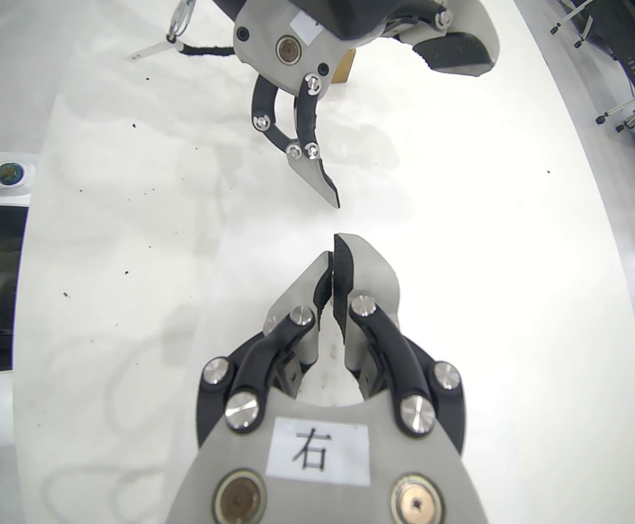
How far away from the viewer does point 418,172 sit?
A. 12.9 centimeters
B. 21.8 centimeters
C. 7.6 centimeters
B.
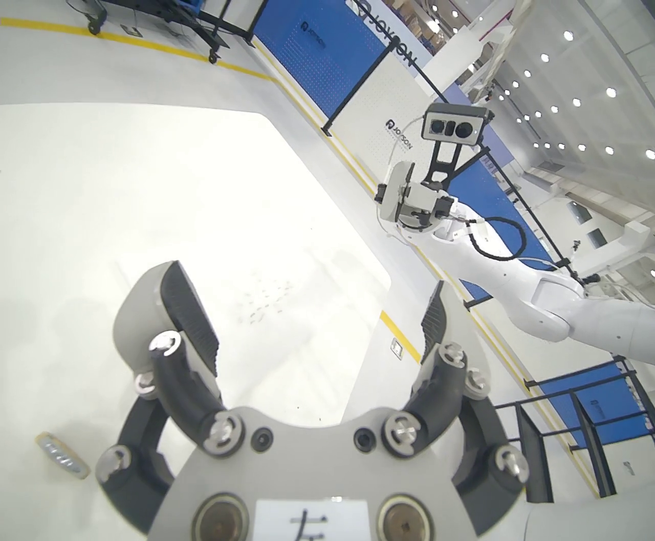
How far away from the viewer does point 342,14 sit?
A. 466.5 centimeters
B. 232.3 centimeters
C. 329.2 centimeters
B.
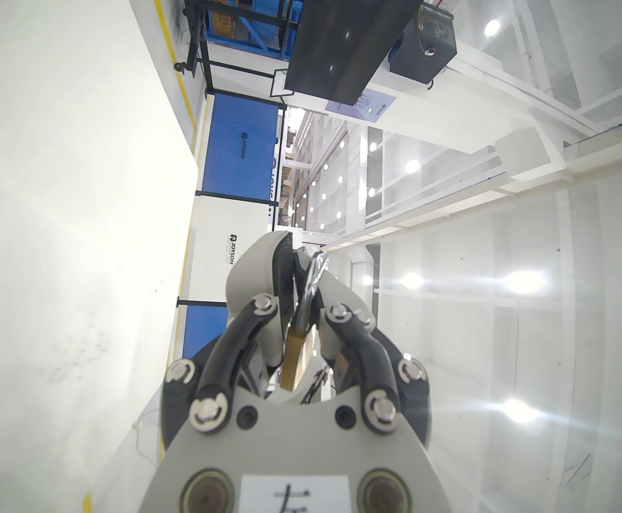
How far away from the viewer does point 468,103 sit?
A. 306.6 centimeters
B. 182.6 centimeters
A.
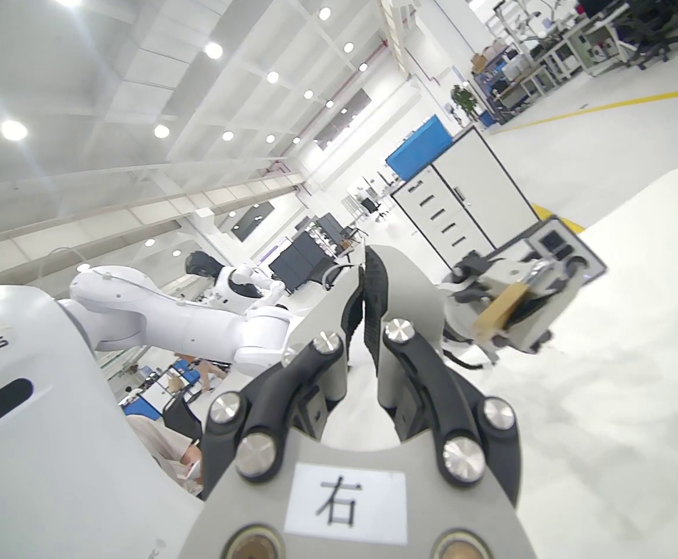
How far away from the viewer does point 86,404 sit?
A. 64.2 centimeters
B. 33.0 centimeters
B.
